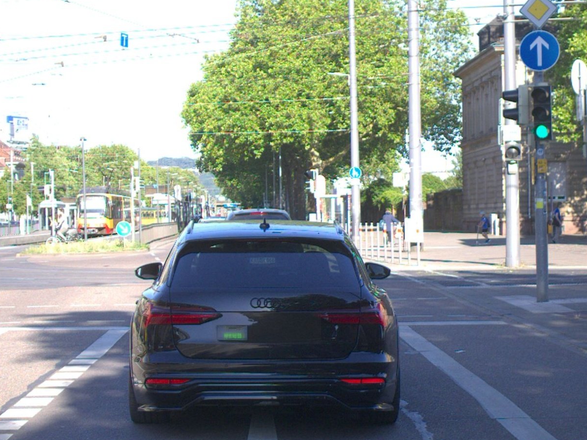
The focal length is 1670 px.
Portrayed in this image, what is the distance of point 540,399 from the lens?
13.2 m

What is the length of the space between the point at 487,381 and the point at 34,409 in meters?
4.11

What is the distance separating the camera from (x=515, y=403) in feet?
42.5

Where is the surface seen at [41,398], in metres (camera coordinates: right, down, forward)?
(-2.04, 1.43, 13.50)

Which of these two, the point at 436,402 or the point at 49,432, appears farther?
the point at 436,402

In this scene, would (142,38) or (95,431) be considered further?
(142,38)

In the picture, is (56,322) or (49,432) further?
(56,322)

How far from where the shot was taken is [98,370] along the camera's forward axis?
1575 cm

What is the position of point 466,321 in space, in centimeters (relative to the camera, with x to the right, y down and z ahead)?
(228, 133, 2201)

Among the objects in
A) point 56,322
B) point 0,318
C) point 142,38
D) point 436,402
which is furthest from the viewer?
point 142,38

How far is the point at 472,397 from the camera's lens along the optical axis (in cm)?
1349

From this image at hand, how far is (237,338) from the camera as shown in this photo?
10.5m

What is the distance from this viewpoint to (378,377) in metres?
10.6

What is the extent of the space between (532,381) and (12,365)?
16.7 ft

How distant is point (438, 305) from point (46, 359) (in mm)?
9688

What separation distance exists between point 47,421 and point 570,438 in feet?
12.2

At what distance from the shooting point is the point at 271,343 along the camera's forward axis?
10510 mm

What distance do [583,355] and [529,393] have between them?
3.55 meters

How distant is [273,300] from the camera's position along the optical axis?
10557 mm

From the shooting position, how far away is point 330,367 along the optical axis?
1048 centimetres

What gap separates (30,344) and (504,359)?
5.56m

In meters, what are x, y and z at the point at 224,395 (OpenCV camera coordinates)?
(-0.43, 1.09, 10.43)

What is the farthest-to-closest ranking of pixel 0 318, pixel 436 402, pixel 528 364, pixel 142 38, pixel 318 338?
pixel 142 38, pixel 0 318, pixel 528 364, pixel 436 402, pixel 318 338
